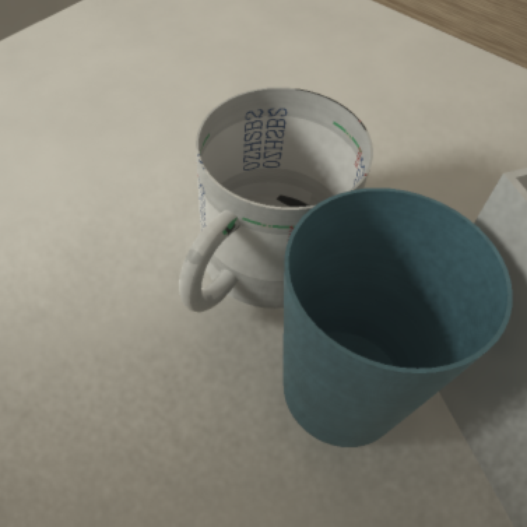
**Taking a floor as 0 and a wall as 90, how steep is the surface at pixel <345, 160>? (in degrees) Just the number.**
89

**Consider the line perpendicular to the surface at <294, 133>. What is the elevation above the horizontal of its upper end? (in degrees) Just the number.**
1

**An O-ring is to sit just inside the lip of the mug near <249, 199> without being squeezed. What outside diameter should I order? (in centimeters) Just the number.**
7.6

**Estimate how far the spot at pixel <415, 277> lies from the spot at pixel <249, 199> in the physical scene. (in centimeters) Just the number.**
12.5

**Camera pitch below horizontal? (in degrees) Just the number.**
54

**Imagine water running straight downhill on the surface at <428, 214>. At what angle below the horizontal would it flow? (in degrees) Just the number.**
85

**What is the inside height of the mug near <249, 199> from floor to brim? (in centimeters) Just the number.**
7.4

